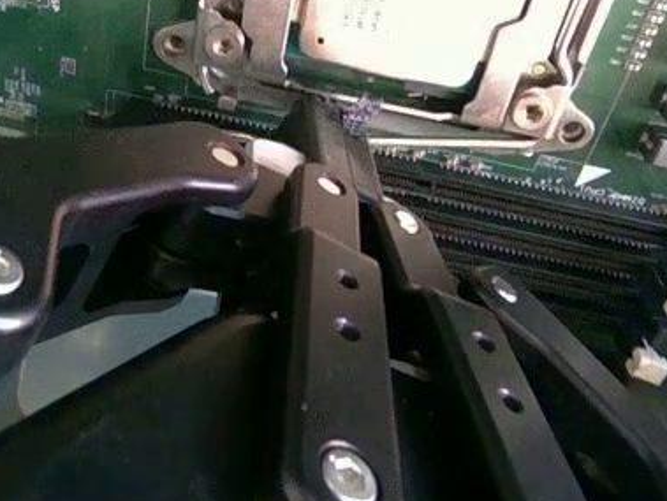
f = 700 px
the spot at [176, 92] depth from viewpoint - 6 in
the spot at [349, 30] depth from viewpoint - 6 in
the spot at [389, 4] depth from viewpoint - 6 in
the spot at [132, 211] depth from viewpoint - 4 in
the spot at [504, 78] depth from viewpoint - 6 in
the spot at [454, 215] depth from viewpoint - 7 in
